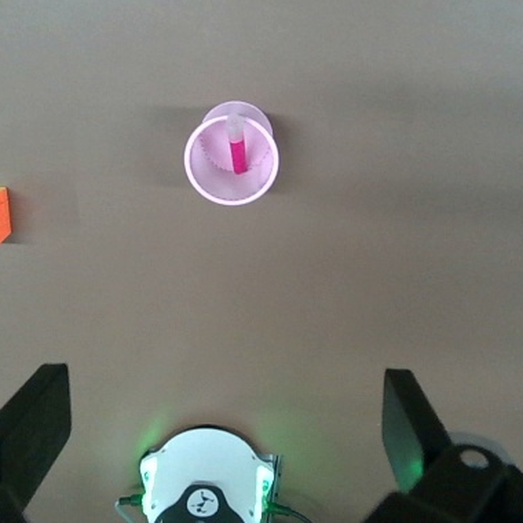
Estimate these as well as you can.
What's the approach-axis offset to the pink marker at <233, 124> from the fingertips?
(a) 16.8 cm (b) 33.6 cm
b
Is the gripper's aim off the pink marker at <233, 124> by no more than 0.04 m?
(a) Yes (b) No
b
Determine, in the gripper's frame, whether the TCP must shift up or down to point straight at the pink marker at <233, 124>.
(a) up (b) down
a
